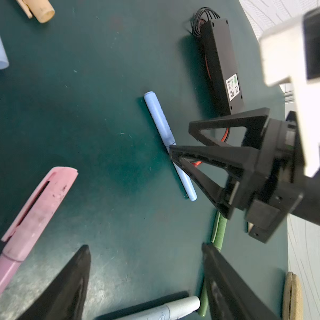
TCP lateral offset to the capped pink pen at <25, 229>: 70 mm to the left
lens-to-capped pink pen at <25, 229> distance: 107 mm
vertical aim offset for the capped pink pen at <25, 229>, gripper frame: 2 mm up
